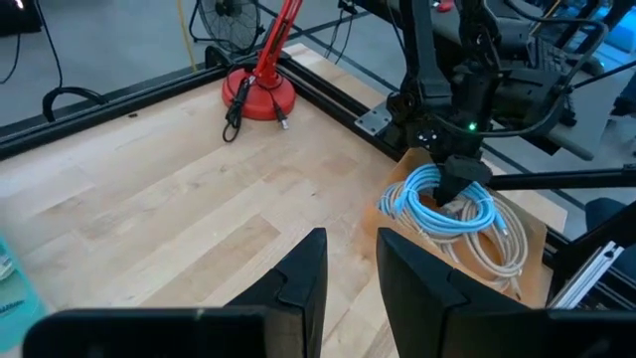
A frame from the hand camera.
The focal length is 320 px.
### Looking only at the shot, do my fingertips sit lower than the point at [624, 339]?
no

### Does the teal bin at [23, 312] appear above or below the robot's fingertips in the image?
below

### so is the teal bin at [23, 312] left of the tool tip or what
yes

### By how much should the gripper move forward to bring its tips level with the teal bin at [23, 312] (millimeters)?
173 millimeters

